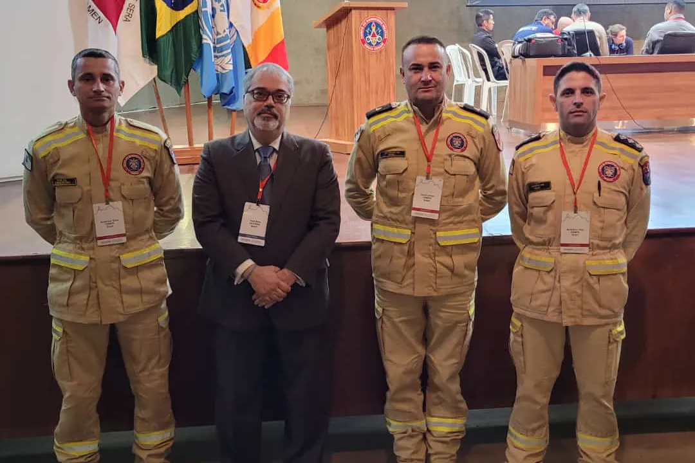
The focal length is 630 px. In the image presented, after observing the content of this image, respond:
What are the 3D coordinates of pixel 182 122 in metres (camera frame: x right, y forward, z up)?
(-2.06, 7.86, 1.36)

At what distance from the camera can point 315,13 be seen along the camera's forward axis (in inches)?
416

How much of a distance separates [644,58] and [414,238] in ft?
17.1

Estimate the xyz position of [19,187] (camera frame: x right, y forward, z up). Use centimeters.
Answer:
(-200, 383, 27)

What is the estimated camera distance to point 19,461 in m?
2.35

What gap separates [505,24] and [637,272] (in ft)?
29.3

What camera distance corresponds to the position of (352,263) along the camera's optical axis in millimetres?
2305

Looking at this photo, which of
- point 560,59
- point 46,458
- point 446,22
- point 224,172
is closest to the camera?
point 224,172

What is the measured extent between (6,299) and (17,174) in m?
2.03

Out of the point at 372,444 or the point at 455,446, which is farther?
the point at 372,444

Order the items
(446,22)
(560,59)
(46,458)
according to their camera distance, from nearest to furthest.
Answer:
(46,458), (560,59), (446,22)

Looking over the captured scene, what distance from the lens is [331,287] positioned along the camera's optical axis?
231 centimetres

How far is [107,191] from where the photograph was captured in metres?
1.86

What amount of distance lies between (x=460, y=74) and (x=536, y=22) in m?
1.13

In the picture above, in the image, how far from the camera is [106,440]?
247 cm

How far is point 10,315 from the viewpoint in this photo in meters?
2.22

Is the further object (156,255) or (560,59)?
(560,59)

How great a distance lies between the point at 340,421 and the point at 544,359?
1.05 metres

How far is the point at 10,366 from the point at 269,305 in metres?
1.11

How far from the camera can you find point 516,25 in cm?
1040

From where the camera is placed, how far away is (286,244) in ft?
6.10

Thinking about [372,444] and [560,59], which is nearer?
[372,444]

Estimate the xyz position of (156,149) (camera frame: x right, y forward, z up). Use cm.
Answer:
(-59, 193, 25)
